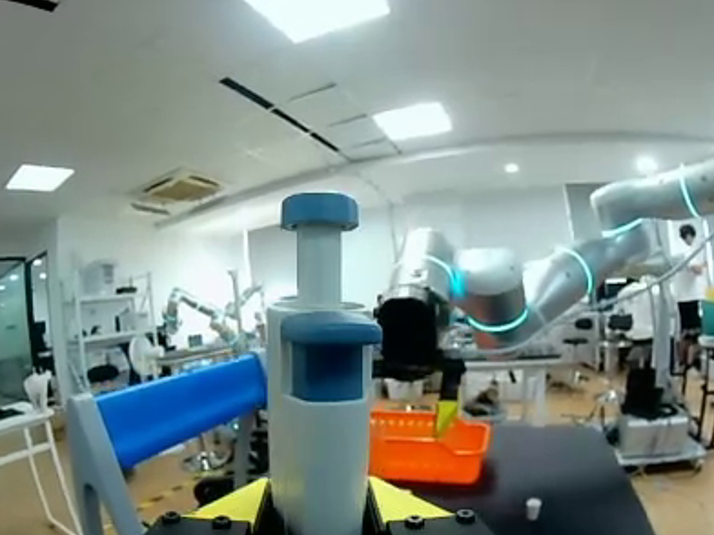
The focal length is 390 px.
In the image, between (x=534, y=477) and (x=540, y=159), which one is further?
(x=540, y=159)

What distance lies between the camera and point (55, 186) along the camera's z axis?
2.991 m

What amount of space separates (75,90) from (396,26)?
200.8cm

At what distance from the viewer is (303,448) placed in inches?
3.01

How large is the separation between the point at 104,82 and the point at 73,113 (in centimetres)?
44.3

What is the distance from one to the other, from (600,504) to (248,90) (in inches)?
112.40

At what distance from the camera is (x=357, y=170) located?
4.251 meters

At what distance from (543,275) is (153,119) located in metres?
2.908

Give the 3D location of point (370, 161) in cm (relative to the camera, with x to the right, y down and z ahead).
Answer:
(16.7, -118.8, 419.2)

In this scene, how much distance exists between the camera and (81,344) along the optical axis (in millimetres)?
3459

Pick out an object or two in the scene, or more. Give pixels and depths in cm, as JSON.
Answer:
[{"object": "pipette", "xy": [319, 483], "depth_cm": 7.5}]

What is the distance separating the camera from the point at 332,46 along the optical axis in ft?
6.988

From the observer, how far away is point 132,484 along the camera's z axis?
1939 millimetres

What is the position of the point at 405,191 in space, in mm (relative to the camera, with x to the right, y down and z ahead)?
(675, -1058, 5290)

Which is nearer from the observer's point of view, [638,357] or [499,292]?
[499,292]

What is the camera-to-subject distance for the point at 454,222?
536.7 centimetres

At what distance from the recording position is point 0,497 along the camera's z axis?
1404 mm

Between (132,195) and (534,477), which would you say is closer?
(534,477)
